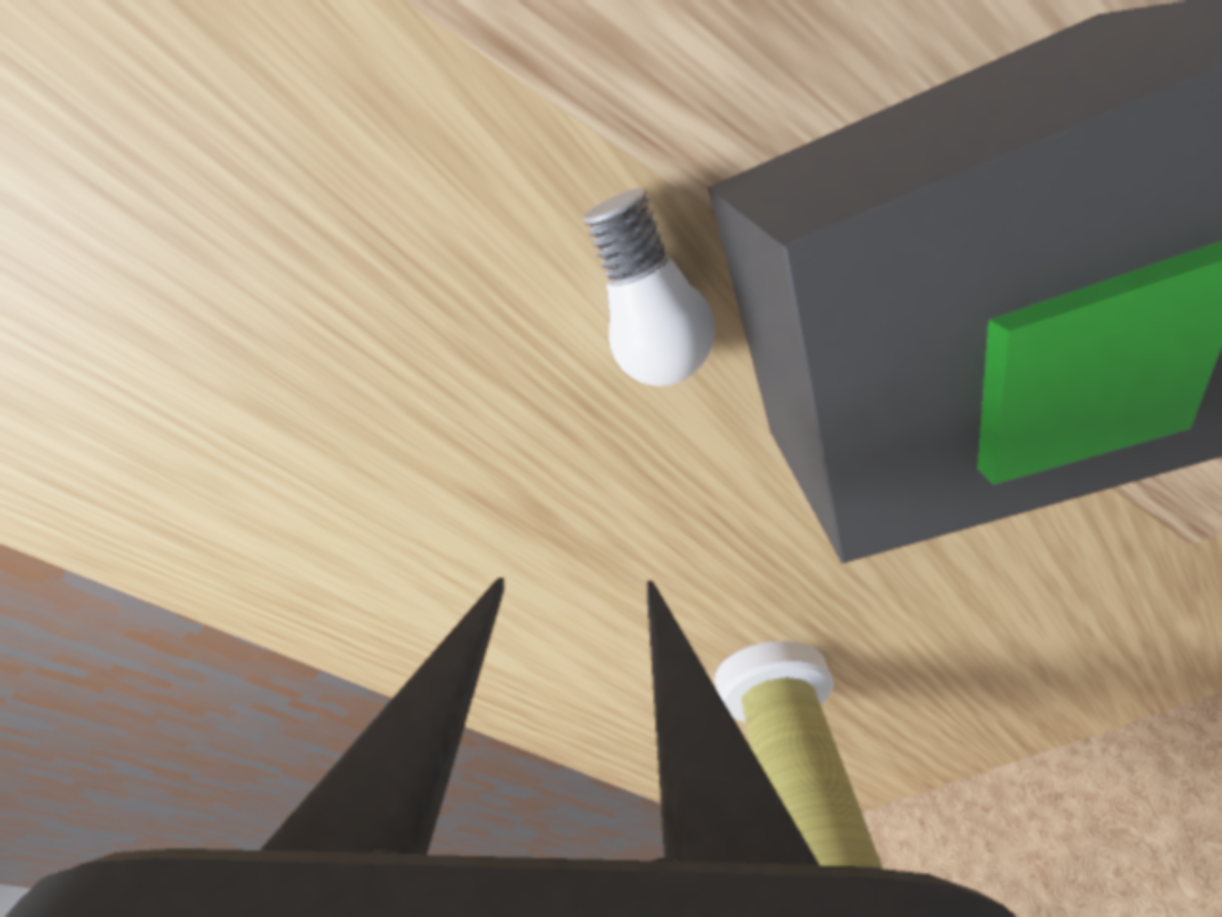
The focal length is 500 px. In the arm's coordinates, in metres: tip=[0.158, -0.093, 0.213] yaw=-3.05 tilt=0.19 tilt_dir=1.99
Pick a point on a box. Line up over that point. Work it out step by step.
Box: pixel (961, 247)
Where the gripper would land: (579, 368)
Gap right in the image ≈ 0.099 m
Gap up in the image ≈ 0.078 m
Image right, in the arm's axes = (cos(yaw), sin(yaw)) = (cos(-3.05), sin(-3.05)) = (-0.996, -0.091)
Image up, in the arm's axes = (-sin(yaw), cos(yaw)) = (0.091, -0.996)
Move = gap right × image right + gap up × image up = 0.099 × (-0.996, -0.091) + 0.078 × (0.091, -0.996) = (-0.092, -0.087) m
New position = tip + move = (0.158, -0.093) + (-0.092, -0.087) = (0.066, -0.180) m
Length of the move = √((-0.092)² + (-0.087)²) = 0.127 m
Lined up before moving (within 0.02 m)? 0.127 ≥ 0.02, so no
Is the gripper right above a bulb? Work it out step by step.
Bulb: pixel (648, 295)
Where the gripper would land: (579, 368)
Gap right in the image ≈ 0.027 m
Gap up in the image ≈ 0.048 m
Image right, in the arm's axes = (cos(yaw), sin(yaw)) = (cos(-3.05), sin(-3.05)) = (-0.996, -0.091)
Image up, in the arm's axes = (-sin(yaw), cos(yaw)) = (0.091, -0.996)
Move = gap right × image right + gap up × image up = 0.027 × (-0.996, -0.091) + 0.048 × (0.091, -0.996) = (-0.023, -0.050) m
New position = tip + move = (0.158, -0.093) + (-0.023, -0.050) = (0.135, -0.143) m
Length of the move = √((-0.023)² + (-0.050)²) = 0.055 m
Lined up (within 0.02 m)? 0.055 ≥ 0.02, so no
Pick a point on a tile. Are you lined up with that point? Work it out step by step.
Tile: pixel (1100, 365)
Where the gripper would land: (579, 368)
Gap right in the image ≈ 0.145 m
Gap up in the image ≈ 0.050 m
Image right, in the arm's axes = (cos(yaw), sin(yaw)) = (cos(-3.05), sin(-3.05)) = (-0.996, -0.091)
Image up, in the arm's axes = (-sin(yaw), cos(yaw)) = (0.091, -0.996)
Move = gap right × image right + gap up × image up = 0.145 × (-0.996, -0.091) + 0.050 × (0.091, -0.996) = (-0.140, -0.063) m
New position = tip + move = (0.158, -0.093) + (-0.140, -0.063) = (0.018, -0.156) m
Length of the move = √((-0.140)² + (-0.063)²) = 0.154 m
Lined up (within 0.02 m)? 0.154 ≥ 0.02, so no
